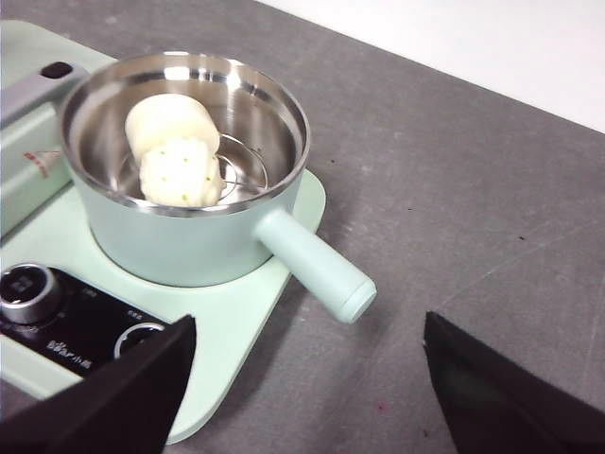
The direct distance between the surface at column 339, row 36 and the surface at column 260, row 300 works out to 52.1 cm.
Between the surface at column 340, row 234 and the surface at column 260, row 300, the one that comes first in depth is the surface at column 260, row 300.
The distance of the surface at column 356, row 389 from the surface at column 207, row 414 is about 12.5 cm.
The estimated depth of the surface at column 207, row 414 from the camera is 25.0 cm.
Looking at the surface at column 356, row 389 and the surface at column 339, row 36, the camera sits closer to the surface at column 356, row 389.
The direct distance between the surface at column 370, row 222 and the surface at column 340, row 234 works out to 3.7 cm.
